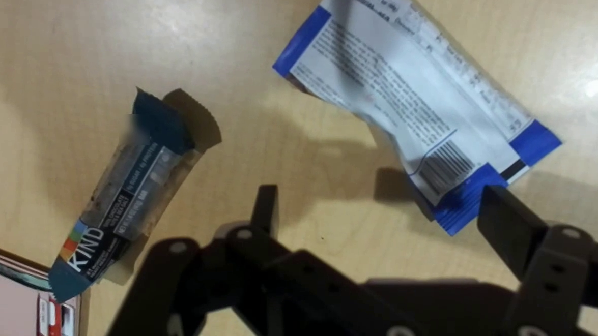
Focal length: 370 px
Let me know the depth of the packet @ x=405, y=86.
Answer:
179 millimetres
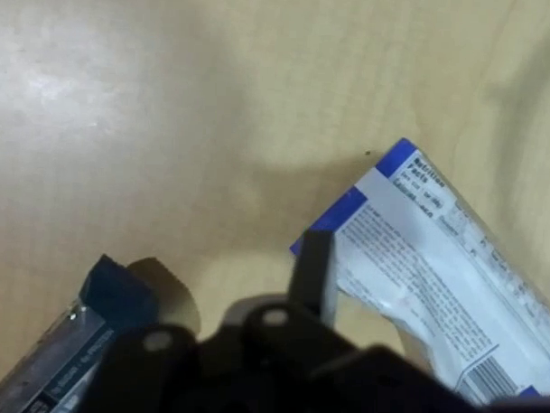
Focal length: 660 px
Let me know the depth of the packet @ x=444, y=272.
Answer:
276 millimetres
